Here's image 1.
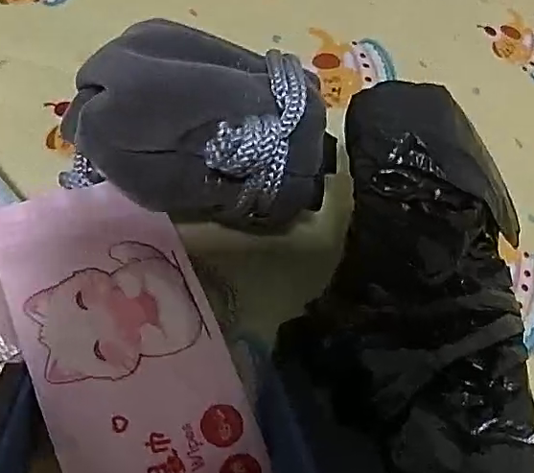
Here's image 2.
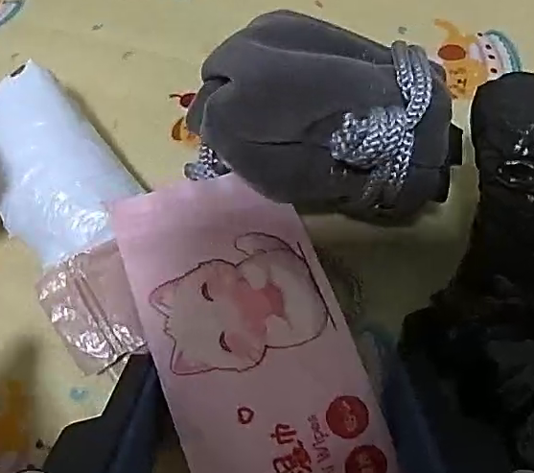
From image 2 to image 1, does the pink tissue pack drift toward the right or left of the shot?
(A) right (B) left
(B)
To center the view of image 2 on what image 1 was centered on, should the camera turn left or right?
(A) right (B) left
(A)
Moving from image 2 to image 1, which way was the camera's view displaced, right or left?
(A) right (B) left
(A)
